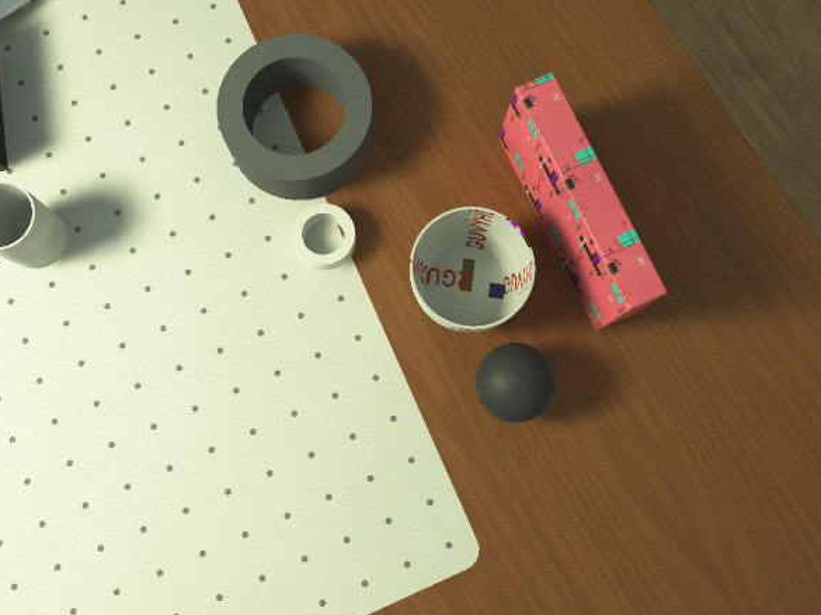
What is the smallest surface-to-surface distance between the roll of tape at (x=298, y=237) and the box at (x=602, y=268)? 13.3 centimetres
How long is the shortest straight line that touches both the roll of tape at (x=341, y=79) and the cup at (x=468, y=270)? 7.9 centimetres
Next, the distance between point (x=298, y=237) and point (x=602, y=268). 22.1 centimetres
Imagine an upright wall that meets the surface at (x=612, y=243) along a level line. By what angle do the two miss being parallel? 90 degrees
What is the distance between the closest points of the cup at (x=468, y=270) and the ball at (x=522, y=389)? 1.4 centimetres
